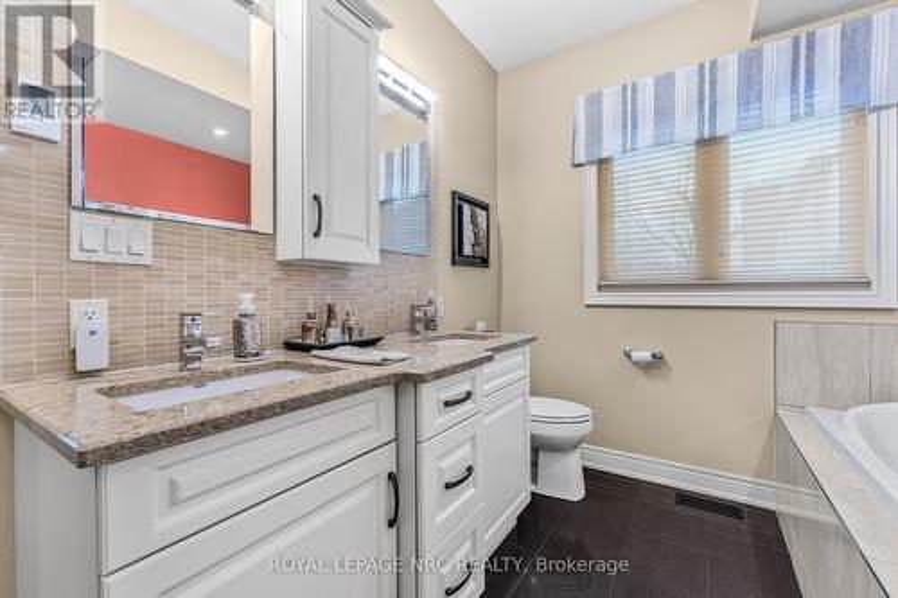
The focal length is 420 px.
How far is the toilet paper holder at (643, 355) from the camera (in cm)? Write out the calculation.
Edges: (623, 355), (664, 357)
True size ≈ 22.6 cm
Size in pixels = √((664 − 623)² + (357 − 355)²) = 41 px
Depth = focal length × true size / size in pixels = 420 × 22.6 / 41 = 231.5 cm
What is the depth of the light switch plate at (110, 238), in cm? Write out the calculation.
Edges: (68, 236), (153, 240)
True size ≈ 20.5 cm
Size in pixels = √((153 − 68)² + (240 − 236)²) = 85 px
Depth = focal length × true size / size in pixels = 420 × 20.5 / 85 = 101.3 cm
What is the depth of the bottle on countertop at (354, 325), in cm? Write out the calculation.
Edges: (352, 311), (352, 341)
True size ≈ 11.5 cm
Size in pixels = 341 − 311 = 30 px
Depth = focal length × true size / size in pixels = 420 × 11.5 / 30 = 161.0 cm
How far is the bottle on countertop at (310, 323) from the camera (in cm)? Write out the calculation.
Edges: (312, 297), (308, 343)
True size ≈ 16.0 cm
Size in pixels = √((312 − 308)² + (343 − 297)²) = 46 px
Depth = focal length × true size / size in pixels = 420 × 16.0 / 46 = 146.1 cm
